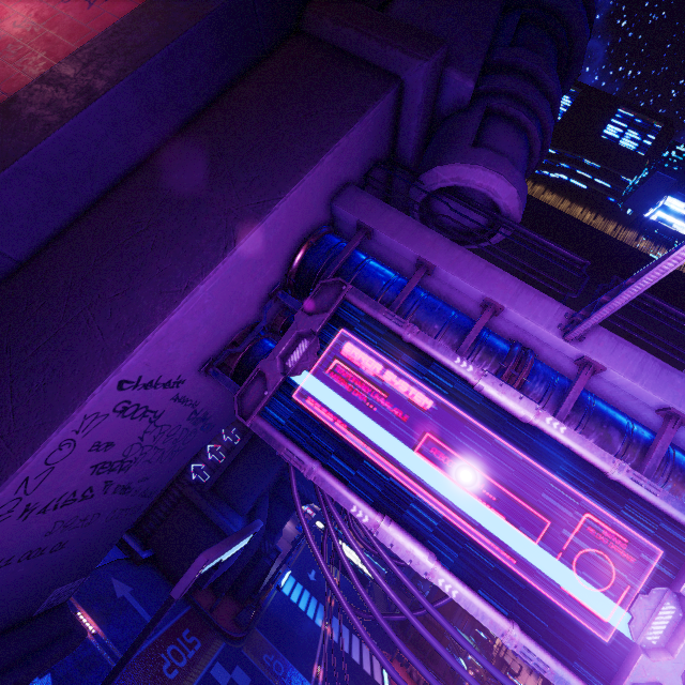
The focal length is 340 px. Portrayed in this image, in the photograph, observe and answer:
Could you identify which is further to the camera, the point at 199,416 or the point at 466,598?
the point at 199,416

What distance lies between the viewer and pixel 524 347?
6867 millimetres

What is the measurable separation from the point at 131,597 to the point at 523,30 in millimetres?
25796

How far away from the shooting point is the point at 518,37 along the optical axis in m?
8.38

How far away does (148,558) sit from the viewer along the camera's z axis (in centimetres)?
1903

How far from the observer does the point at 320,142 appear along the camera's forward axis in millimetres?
6414

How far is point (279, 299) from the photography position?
754cm

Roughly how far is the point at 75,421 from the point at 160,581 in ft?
62.2

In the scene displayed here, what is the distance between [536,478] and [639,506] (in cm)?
141

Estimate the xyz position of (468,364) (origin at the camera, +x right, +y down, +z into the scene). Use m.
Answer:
(2.05, 0.36, 5.59)

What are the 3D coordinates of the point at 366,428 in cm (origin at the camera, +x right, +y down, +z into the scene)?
(41, 145, 577)

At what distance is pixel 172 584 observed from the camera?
19047 millimetres

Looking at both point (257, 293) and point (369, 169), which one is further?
point (369, 169)

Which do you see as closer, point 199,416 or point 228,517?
point 199,416

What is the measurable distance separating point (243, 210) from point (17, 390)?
4398mm

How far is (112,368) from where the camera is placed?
511 centimetres

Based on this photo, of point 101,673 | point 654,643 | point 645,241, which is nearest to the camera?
point 654,643

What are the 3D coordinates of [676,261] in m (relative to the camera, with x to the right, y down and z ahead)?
(4.23, -1.02, 4.34)

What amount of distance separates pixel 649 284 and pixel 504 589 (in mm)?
4813

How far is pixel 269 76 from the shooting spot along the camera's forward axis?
7.06 m

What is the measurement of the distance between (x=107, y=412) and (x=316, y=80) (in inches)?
289

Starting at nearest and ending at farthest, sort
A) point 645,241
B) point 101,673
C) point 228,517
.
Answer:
point 101,673
point 228,517
point 645,241

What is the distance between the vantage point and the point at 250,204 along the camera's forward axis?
19.7 ft
